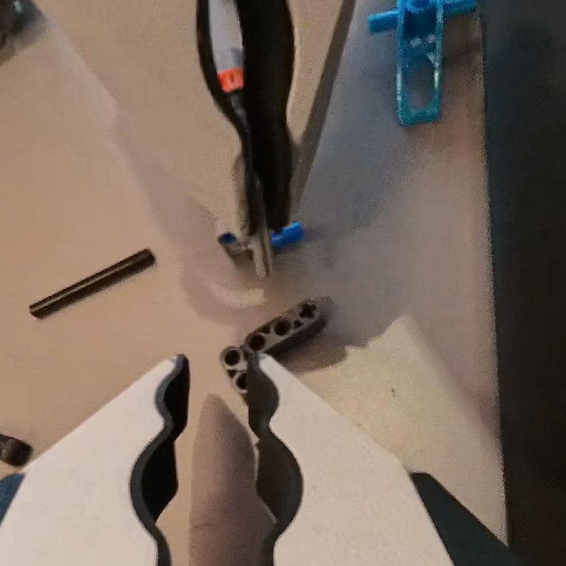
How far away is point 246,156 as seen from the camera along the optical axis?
0.112 meters

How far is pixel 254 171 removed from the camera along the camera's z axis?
0.124m

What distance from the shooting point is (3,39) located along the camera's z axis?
0.843 ft

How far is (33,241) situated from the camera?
8.12 inches

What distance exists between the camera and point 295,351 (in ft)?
0.533
